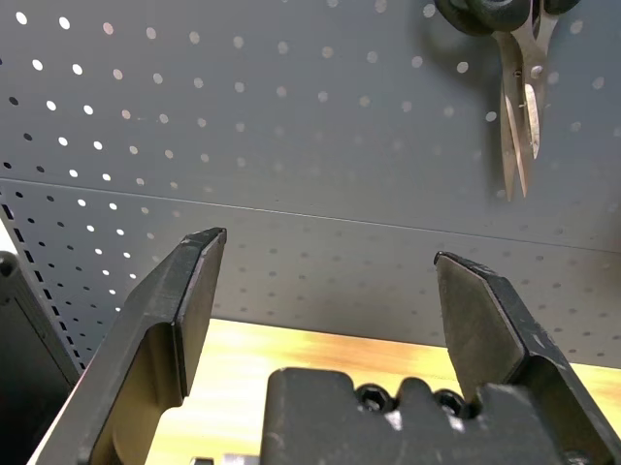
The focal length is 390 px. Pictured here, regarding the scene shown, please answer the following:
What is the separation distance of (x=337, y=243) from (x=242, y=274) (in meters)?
0.082

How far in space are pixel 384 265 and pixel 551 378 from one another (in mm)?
212

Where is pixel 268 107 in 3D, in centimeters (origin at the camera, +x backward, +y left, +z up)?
(-21.9, 2.3, 7.4)

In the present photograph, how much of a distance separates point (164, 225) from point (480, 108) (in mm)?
221

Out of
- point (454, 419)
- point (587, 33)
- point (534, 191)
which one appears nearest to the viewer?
point (454, 419)

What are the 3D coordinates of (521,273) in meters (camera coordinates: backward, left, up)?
(-0.278, -0.157, -0.029)

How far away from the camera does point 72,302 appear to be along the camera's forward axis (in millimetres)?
341

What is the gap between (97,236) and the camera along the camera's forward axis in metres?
0.291

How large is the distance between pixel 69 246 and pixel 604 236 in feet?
1.288

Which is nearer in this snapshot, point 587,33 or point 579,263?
point 587,33

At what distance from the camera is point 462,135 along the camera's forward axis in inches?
8.62

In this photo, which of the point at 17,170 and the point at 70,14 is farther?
the point at 17,170

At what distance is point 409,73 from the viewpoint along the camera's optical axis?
201 mm

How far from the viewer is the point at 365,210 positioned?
0.841 ft

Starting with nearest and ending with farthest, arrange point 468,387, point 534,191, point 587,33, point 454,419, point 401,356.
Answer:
point 454,419, point 468,387, point 587,33, point 534,191, point 401,356

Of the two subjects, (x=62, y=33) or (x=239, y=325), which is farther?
(x=239, y=325)

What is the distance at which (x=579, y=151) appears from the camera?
0.718 ft

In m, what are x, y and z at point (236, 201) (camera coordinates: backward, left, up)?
(-0.261, 0.049, 0.022)

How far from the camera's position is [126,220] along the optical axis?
27.8cm

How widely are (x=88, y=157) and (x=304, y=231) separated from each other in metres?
0.151

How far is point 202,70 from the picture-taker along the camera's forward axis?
0.209m

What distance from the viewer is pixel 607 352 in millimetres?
319

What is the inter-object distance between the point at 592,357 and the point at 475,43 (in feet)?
0.955
